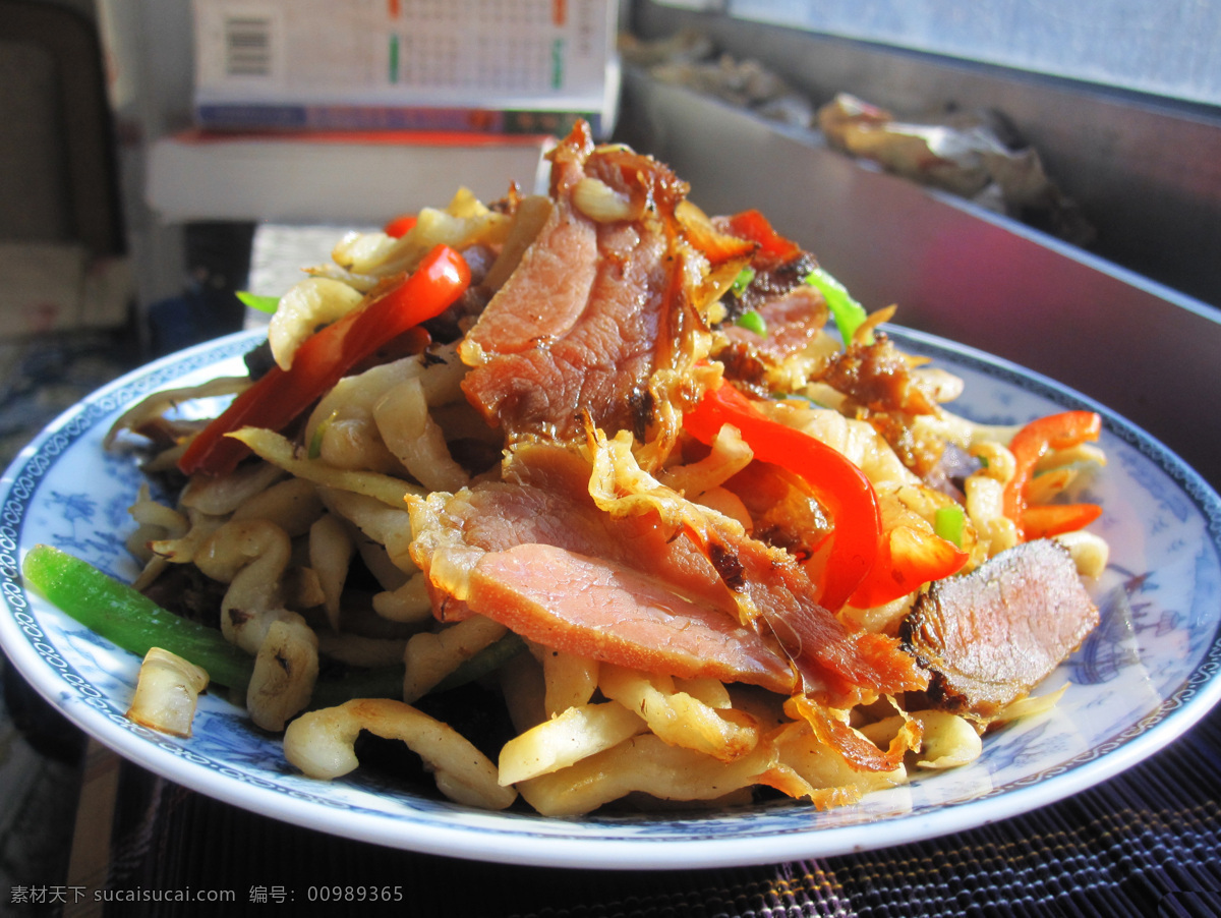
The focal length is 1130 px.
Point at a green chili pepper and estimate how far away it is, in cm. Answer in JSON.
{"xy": [201, 640], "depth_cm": 18.9}
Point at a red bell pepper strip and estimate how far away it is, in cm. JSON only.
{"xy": [328, 360], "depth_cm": 20.9}
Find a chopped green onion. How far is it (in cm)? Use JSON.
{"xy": [838, 303], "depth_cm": 25.3}
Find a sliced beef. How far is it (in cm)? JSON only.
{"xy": [639, 583], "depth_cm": 17.3}
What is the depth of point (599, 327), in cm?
19.6
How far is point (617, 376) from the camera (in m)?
0.191
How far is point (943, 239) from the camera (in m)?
0.367
